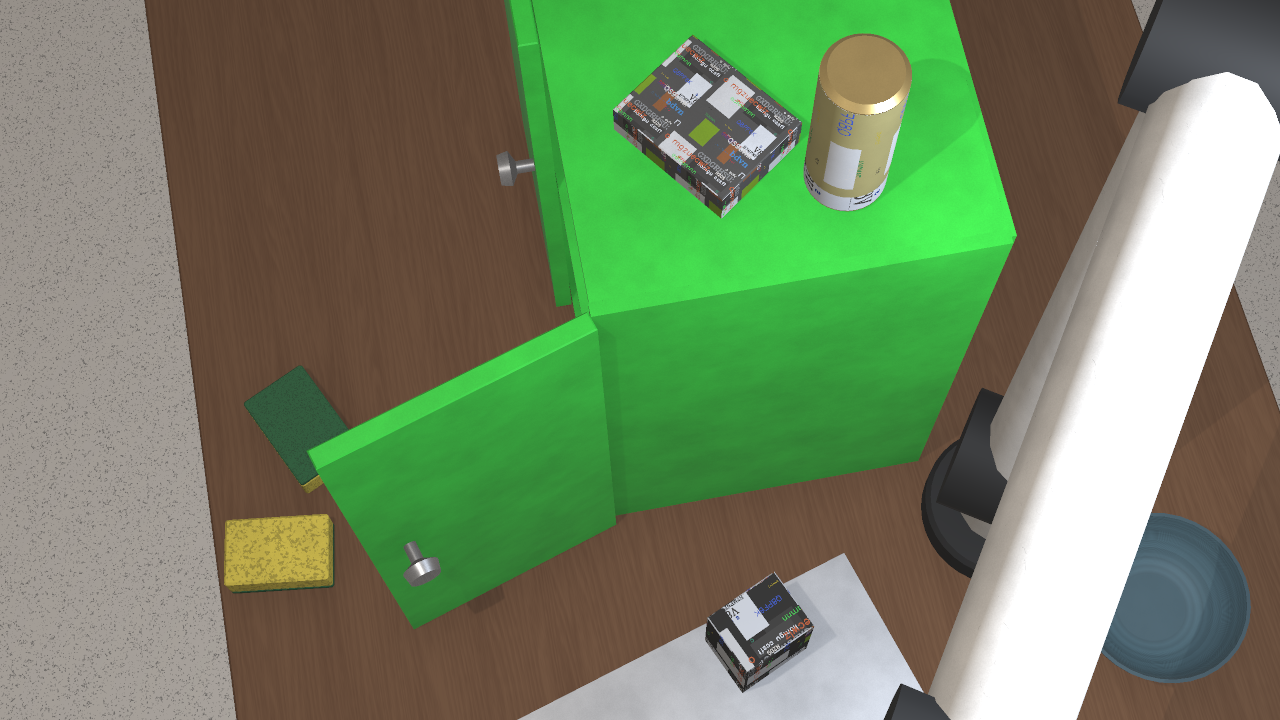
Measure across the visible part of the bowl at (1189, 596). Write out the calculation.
Physical span ≈ 13.1 cm
Opposite edges: (1159, 681), (1212, 533)
Apparent span = sqrt((1212 - 1159)^2 + (681 - 533)^2) = 157 px
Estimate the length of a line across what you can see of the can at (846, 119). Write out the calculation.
Physical span ≈ 5.1 cm
Opposite edges: (812, 113), (898, 130)
Apparent span = sqrt((898 - 812)^2 + (130 - 113)^2) = 88 px
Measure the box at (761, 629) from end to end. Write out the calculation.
Physical span ≈ 7.9 cm
Opposite edges: (719, 659), (797, 604)
Apparent span = sqrt((797 - 719)^2 + (659 - 604)^2) = 95 px
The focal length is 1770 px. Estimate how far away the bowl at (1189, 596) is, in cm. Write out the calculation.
Depth = focal length * physical span / apparent span = 1770 * 13.1 / 157 = 147.7 cm
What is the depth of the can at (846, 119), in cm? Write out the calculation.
Depth = focal length * physical span / apparent span = 1770 * 5.1 / 88 = 102.6 cm
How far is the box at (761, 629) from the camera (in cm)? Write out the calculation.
Depth = focal length * physical span / apparent span = 1770 * 7.9 / 95 = 147.2 cm
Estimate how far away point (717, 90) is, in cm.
112.7
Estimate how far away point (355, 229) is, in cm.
162.3
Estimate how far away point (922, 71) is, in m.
1.162
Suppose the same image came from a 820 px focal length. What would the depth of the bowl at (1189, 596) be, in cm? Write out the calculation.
Depth = focal length * physical span / apparent span = 820 * 13.1 / 157 = 68.4 cm
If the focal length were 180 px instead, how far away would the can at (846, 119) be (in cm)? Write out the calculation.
Depth = focal length * physical span / apparent span = 180 * 5.1 / 88 = 10.4 cm
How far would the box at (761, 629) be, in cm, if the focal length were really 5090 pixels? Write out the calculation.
Depth = focal length * physical span / apparent span = 5090 * 7.9 / 95 = 423.3 cm
